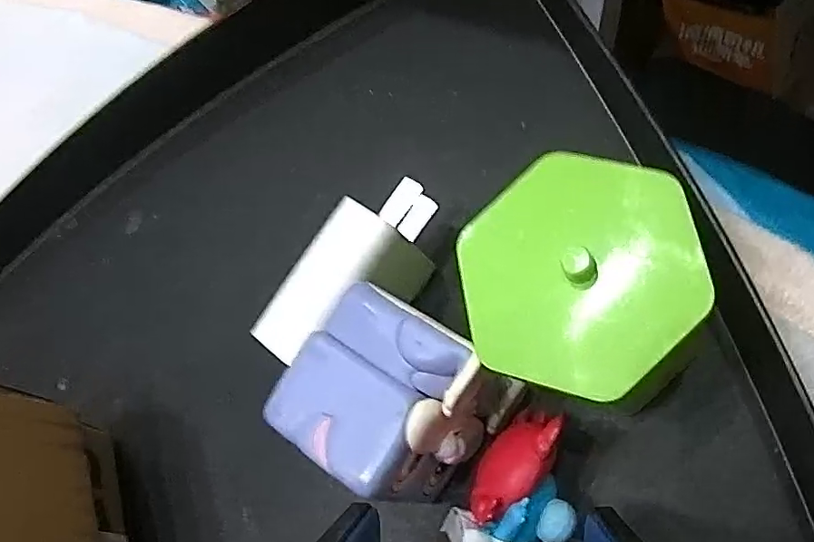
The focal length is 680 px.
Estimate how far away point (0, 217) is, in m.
0.245
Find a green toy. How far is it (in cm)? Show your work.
Location: (583, 267)
Opposite edges: (457, 247), (712, 305)
Size in pixels = √((712 − 457)² + (305 − 247)²) = 262 px
Physical size ≈ 5.4 cm
Distance = focal length × physical size ÷ size in pixels = 680 × 5.4 ÷ 262 = 14.0 cm
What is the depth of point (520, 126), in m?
0.197
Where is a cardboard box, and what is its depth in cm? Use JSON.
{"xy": [755, 51], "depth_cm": 49.4}
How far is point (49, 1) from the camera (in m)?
0.370
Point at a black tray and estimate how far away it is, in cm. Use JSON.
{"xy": [426, 51], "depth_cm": 21.5}
